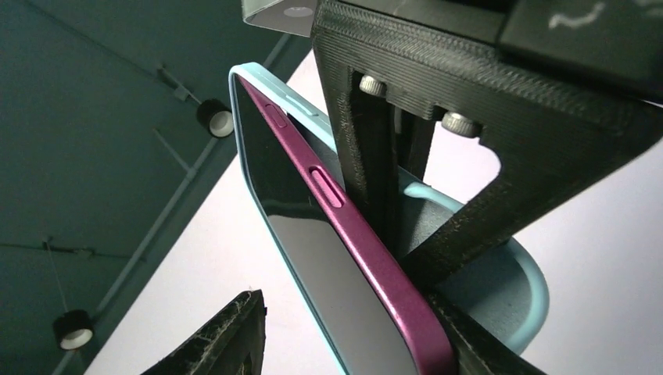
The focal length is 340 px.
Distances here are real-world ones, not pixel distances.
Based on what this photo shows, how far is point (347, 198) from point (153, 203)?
2.688 metres

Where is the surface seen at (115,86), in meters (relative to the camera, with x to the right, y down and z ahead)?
(-1.305, -0.601, 2.010)

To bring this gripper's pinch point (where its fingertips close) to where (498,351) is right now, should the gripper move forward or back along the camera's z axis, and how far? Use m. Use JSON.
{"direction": "back", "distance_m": 0.037}

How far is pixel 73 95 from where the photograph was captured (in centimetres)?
190.1

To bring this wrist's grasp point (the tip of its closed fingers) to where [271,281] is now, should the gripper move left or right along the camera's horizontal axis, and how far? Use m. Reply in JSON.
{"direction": "left", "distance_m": 0.095}

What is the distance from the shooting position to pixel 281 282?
1.663 ft

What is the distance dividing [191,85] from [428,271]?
2479 mm

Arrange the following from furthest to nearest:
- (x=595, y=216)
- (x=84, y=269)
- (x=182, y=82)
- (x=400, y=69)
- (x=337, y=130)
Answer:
(x=84, y=269) > (x=182, y=82) > (x=595, y=216) > (x=337, y=130) > (x=400, y=69)

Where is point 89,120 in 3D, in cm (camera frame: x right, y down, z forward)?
(-145.3, -39.4, 200.0)

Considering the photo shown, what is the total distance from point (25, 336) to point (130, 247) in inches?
34.71

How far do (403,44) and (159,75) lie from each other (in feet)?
7.994

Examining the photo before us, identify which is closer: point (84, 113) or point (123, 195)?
point (84, 113)

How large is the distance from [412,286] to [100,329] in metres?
3.078

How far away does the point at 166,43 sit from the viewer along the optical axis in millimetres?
2067

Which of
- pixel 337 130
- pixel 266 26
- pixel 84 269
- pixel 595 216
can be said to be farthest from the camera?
pixel 84 269

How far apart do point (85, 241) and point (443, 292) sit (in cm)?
283.4

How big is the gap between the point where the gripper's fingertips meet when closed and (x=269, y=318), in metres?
0.445

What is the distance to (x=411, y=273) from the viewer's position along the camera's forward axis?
8.9cm

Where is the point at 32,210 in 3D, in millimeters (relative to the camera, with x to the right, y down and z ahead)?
(-1827, 146, 2035)

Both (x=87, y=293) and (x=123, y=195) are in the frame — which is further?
(x=87, y=293)

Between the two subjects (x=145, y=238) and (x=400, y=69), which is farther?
(x=145, y=238)

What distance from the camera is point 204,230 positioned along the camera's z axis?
62.2 cm

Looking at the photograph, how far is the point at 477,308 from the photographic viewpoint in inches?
3.53

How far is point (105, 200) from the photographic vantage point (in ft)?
7.412

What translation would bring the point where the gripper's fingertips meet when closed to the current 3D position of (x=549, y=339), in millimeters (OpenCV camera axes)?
(218, 121, 244)

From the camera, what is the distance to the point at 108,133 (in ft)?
6.856

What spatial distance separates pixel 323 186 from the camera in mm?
99
